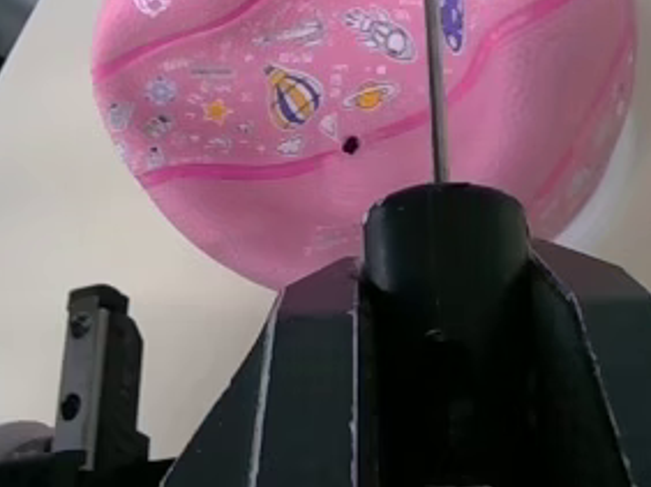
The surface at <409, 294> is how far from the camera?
86 mm.
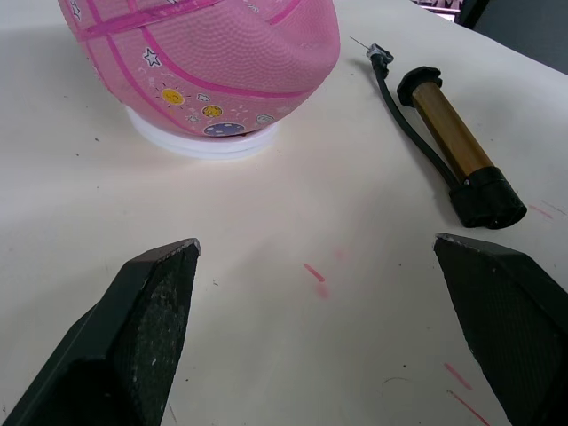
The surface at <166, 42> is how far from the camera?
148 mm.
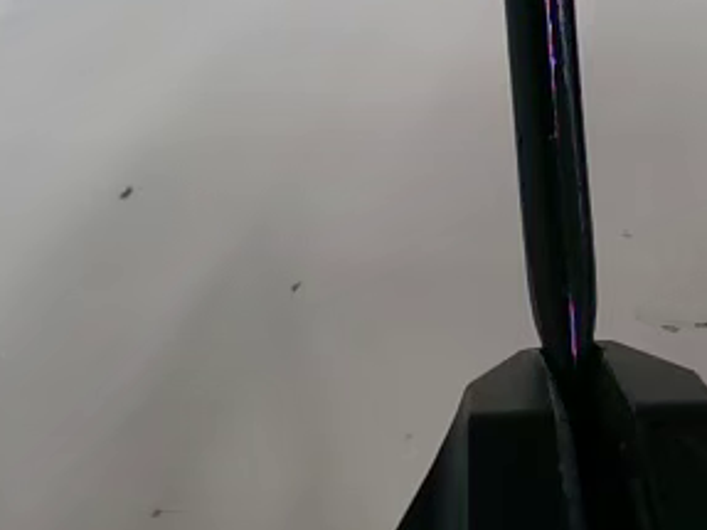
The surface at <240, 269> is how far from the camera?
284 mm.
